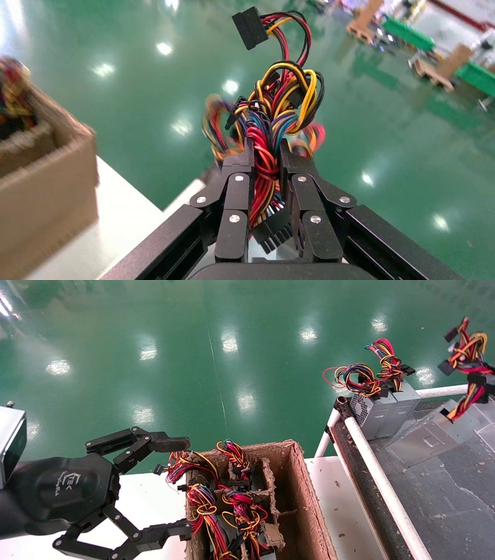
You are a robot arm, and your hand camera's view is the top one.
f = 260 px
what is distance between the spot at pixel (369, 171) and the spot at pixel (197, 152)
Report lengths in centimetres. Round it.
152 cm
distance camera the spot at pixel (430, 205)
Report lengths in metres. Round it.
2.23 m
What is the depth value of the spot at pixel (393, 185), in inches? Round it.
88 in
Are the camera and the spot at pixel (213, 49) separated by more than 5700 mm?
no
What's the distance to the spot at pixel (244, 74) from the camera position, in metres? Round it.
2.59 m
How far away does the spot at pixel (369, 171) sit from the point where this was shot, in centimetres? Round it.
223 cm
